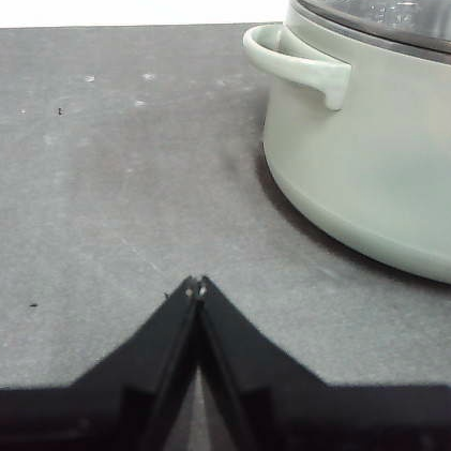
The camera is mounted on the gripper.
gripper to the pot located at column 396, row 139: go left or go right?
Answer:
right
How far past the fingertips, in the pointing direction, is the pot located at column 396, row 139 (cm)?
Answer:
11.5
